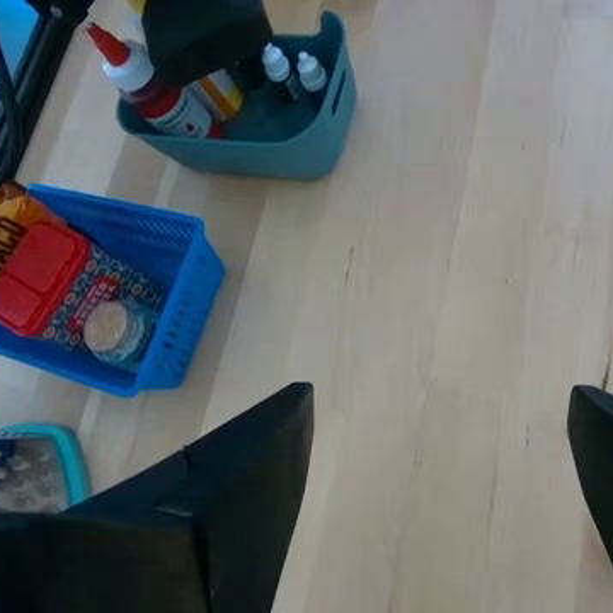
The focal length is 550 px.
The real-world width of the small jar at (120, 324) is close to 36mm.
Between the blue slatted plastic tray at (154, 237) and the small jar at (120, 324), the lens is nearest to the small jar.
